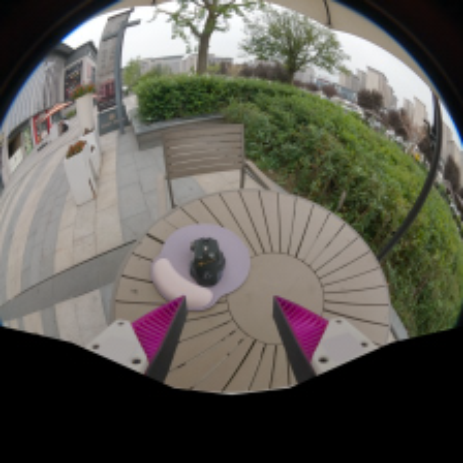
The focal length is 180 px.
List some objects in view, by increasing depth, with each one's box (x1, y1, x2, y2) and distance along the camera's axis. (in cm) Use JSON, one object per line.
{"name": "purple mouse pad", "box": [151, 223, 250, 310], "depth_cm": 38.9}
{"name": "wooden chair", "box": [163, 124, 273, 209], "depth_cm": 96.1}
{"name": "white planter", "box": [81, 130, 101, 178], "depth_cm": 200.6}

